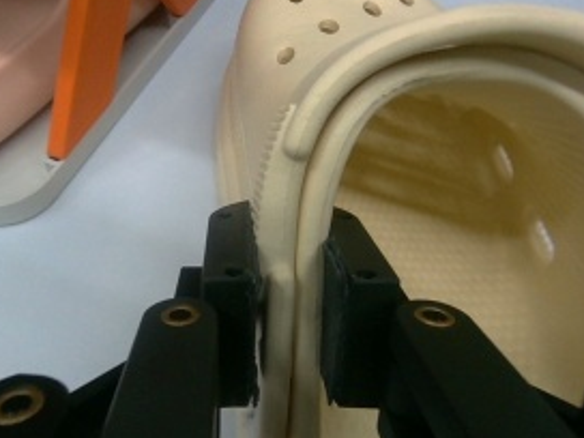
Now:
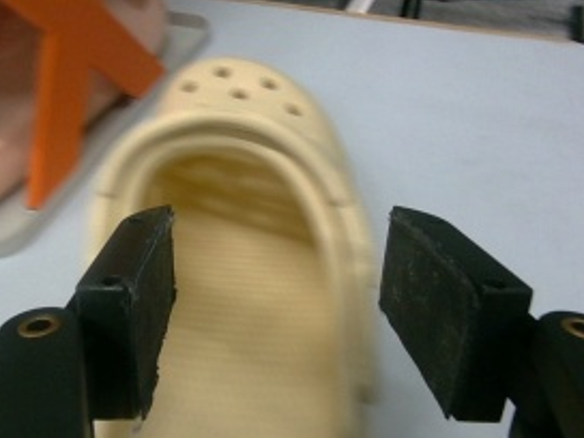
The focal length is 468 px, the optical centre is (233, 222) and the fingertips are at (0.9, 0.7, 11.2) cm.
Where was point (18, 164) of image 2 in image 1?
[29, 92]
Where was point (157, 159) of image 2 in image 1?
[379, 98]
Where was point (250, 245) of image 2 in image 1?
[379, 221]
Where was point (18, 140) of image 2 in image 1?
[30, 58]
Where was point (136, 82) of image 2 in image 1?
out of view
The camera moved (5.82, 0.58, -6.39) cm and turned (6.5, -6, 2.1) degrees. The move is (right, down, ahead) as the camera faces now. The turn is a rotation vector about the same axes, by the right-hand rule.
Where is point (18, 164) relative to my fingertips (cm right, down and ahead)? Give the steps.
In image 1: (29, 92)
Lens distortion: small
Without the rotation = (29, 92) rotated by (-6.5, 6, -2.1) degrees = (86, 158)
Parallax in x = 86 − 18 = 68 px
Pixels from centre = 86 − 233 = -147 px
Depth = (focal length × move right − pixels from centre × move ahead) / parallax = (468 × 5.82 − (-147) × (-6.39)) / 68 = (2723.76 − 939.33) / 68 = 1784.43 / 68 = 26.2 cm
Right of the camera = (x − centre x) × depth / focal length = (18 − 233) × 26.2 / 468 = -12.0 cm
Down from the camera = (y − centre y) × depth / focal length = (164 − 222) × 26.2 / 468 = -3.2 cm
From the fingertips = (right, down, depth) − fingertips = (-12.0, -3.2, 26.2) − (0.9, 0.7, 11.2) = (-12.9, -3.9, 15.0) cm
Between the fingers? no
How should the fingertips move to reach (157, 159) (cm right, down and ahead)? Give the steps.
In image 1: (379, 98)
Lens distortion: small
Without the rotation = (379, 98) rotated by (-6.5, 6, -2.1) degrees = (427, 144)
Parallax in x = 427 − 157 = 270 px
Pixels from centre = 427 − 233 = 194 px
Depth = (focal length × move right − pixels from centre × move ahead) / parallax = (468 × 5.82 − 194 × (-6.39)) / 270 = (2723.76 − (-1239.66)) / 270 = 3963.42 / 270 = 14.7 cm
Right of the camera = (x − centre x) × depth / focal length = (157 − 233) × 14.7 / 468 = -2.4 cm
Down from the camera = (y − centre y) × depth / focal length = (159 − 222) × 14.7 / 468 = -2.0 cm
From the fingertips = (right, down, depth) − fingertips = (-2.4, -2.0, 14.7) − (0.9, 0.7, 11.2) = (-3.3, -2.7, 3.5) cm
Between the fingers? no
